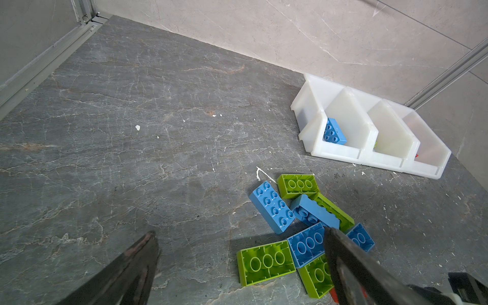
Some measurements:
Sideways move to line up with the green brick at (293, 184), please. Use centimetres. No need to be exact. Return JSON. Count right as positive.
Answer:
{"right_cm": 8}
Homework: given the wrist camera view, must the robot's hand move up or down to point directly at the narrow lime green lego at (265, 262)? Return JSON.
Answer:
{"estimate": "down"}
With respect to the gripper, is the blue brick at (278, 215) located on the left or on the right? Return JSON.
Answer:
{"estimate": "right"}
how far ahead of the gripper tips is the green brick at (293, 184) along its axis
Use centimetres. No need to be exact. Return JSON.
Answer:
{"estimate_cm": 15}
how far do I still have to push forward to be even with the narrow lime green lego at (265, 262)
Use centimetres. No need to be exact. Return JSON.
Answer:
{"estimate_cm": 6}
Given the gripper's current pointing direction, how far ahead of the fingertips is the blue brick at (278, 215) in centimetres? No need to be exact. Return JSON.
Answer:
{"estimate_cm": 11}
